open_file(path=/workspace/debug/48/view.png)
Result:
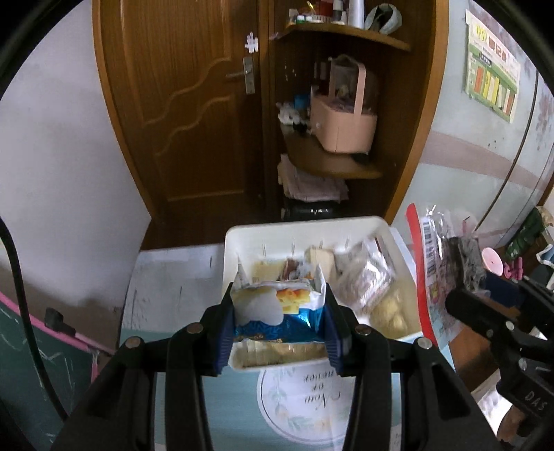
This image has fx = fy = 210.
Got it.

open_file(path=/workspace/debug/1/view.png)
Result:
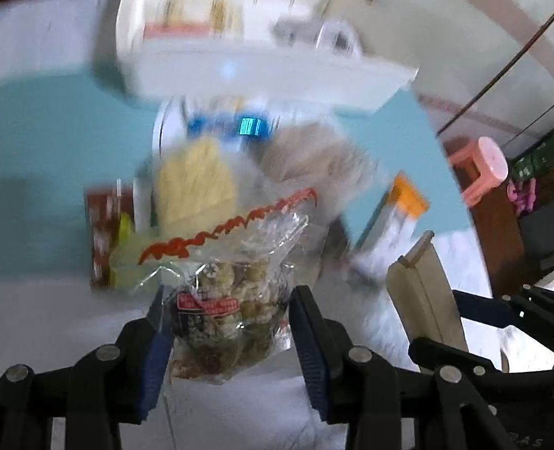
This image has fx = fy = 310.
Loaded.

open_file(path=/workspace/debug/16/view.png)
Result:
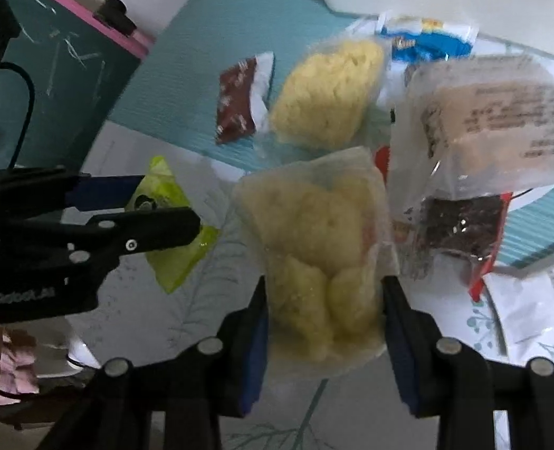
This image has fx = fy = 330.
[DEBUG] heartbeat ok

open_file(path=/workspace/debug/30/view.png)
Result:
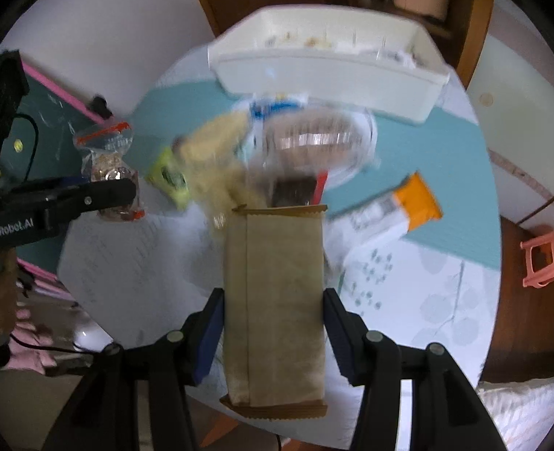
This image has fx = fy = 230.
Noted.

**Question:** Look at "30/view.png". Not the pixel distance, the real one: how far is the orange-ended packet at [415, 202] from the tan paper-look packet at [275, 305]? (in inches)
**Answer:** 6.3 inches

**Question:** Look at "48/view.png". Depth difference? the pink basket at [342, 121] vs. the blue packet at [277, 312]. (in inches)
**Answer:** 18.3 inches

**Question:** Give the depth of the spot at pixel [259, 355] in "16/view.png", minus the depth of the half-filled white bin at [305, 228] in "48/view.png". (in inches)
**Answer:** -12.4 inches

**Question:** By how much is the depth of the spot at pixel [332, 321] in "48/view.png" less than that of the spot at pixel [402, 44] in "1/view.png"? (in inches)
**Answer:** 8.8 inches

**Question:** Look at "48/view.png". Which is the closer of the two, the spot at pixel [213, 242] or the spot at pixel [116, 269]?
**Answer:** the spot at pixel [116, 269]

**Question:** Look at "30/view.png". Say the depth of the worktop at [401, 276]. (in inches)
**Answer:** 6.9 inches

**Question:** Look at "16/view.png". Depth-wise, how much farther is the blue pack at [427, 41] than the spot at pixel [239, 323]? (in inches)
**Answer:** 3.3 inches

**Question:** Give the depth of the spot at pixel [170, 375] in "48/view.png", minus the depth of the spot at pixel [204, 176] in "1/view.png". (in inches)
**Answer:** -6.5 inches

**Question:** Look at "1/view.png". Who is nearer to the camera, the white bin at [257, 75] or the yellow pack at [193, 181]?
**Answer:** the yellow pack

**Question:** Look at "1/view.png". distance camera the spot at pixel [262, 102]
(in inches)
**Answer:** 11.6 inches

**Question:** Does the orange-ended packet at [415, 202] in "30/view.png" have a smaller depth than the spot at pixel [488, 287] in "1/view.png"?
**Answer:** yes

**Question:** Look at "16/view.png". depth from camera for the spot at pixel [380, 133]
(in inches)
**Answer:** 7.6 inches

